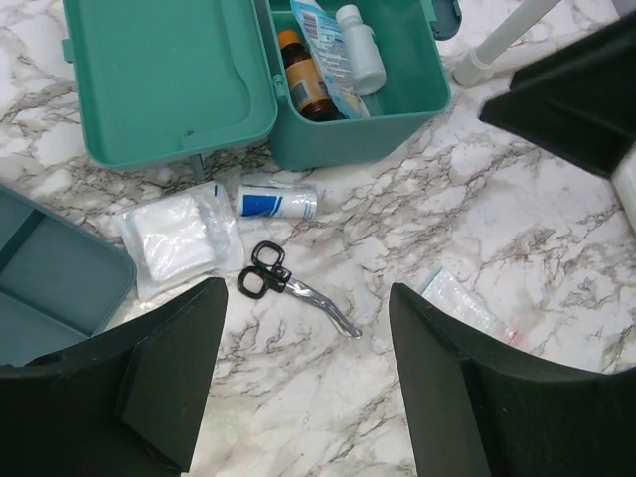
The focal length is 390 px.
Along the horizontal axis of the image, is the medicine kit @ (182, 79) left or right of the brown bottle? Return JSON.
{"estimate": "left"}
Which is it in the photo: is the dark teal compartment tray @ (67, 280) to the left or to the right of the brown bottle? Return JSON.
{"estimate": "left"}
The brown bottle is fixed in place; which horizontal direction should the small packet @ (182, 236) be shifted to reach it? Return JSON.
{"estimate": "right"}
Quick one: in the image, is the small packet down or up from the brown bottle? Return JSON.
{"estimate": "down"}
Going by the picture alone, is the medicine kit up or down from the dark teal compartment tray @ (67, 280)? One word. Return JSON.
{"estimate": "up"}
